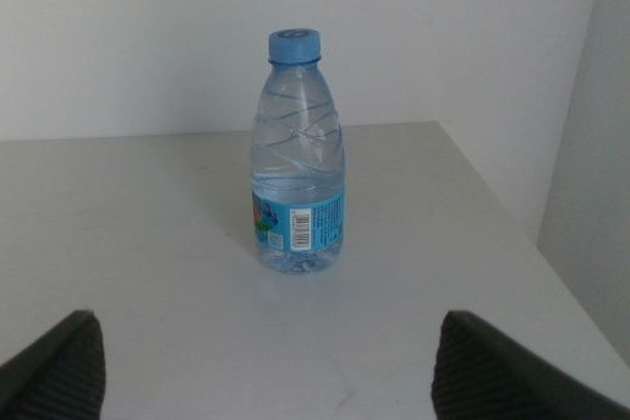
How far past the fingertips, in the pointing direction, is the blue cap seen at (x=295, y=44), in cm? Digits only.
23
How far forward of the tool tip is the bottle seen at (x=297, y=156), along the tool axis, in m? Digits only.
0.24
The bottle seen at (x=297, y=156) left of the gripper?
no
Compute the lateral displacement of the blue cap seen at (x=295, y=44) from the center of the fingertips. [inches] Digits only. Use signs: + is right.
1
